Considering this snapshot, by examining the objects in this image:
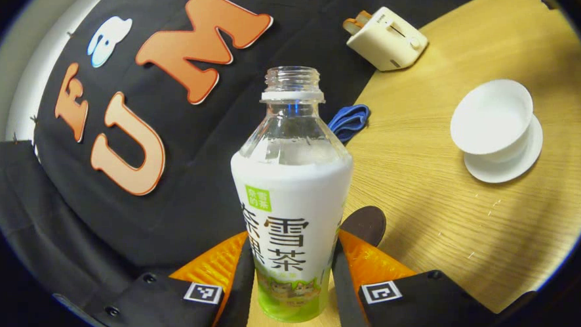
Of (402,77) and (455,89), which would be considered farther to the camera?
(402,77)

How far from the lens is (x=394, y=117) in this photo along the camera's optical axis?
14.07 inches

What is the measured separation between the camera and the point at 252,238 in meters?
0.10

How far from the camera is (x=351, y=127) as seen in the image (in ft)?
1.51

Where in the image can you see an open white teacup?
(492, 116)

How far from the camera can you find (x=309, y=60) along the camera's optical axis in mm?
528

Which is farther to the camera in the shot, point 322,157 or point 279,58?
point 279,58

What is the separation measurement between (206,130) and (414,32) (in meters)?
0.59

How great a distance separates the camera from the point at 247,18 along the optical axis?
1.454ft

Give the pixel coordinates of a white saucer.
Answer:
(517, 163)

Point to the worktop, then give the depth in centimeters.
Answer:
[448,211], 15.8 centimeters

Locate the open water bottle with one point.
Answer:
[290, 199]

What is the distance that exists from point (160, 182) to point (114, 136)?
0.778 feet

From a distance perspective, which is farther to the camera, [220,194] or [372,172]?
[220,194]

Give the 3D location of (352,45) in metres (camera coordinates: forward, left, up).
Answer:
(0.482, -0.176, 0.370)

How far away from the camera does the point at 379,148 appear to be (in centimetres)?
34.4

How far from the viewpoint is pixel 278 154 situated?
80 mm

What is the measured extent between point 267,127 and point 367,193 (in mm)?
253

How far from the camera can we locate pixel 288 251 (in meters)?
0.09

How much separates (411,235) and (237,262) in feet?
0.57

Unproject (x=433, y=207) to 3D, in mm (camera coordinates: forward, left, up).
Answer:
(179, -148, -57)
